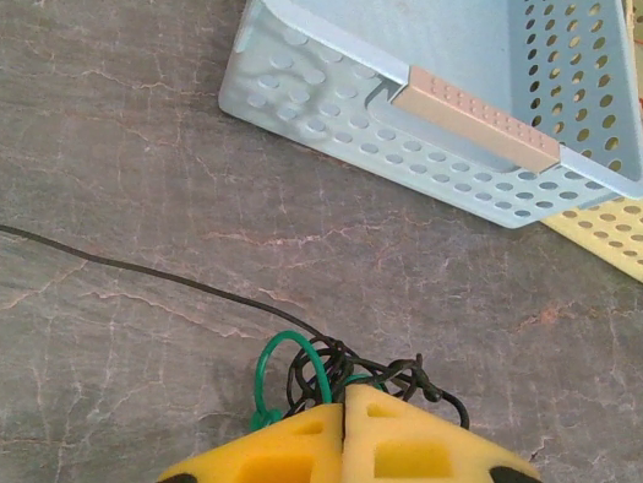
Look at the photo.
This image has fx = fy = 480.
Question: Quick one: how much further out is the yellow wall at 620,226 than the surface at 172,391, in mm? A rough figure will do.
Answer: Just about 93 millimeters.

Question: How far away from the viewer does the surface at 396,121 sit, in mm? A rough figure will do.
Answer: Somewhere near 207 millimeters.

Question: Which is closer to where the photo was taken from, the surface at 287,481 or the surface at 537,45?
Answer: The surface at 287,481 is closer to the camera.

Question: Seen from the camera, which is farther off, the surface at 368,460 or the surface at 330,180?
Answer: That's the surface at 330,180.

